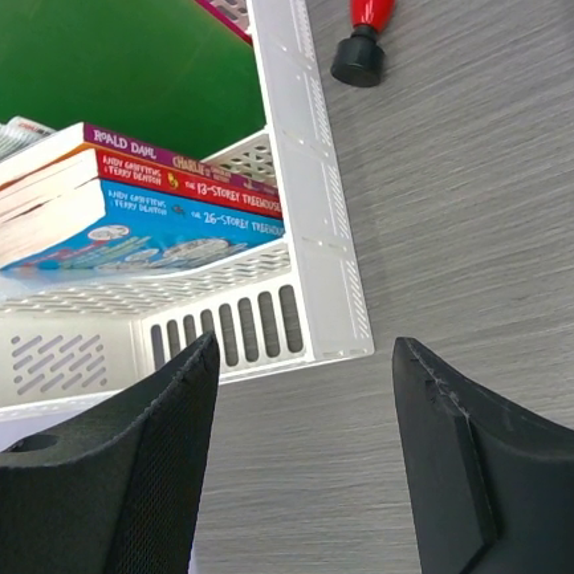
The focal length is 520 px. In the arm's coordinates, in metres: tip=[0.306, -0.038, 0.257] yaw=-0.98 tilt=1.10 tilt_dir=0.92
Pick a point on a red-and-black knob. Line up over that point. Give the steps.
Red-and-black knob: pixel (363, 24)
Where the gripper would land: (503, 343)
Gap right in the picture ≈ -0.085 m
Gap up in the picture ≈ 0.243 m
Picture right, in the arm's axes = (cos(yaw), sin(yaw)) = (cos(-0.98), sin(-0.98)) = (0.557, -0.830)
Picture up, in the arm's axes = (-sin(yaw), cos(yaw)) = (0.830, 0.557)
Move = gap right × picture right + gap up × picture up = -0.085 × (0.557, -0.830) + 0.243 × (0.830, 0.557) = (0.154, 0.206) m
Goal = tip + move = (0.306, -0.038) + (0.154, 0.206) = (0.460, 0.168) m
Length of the move = √(0.154² + 0.206²) = 0.257 m
Lined up before the move (within 0.02 m)? 0.257 ≥ 0.02, so no
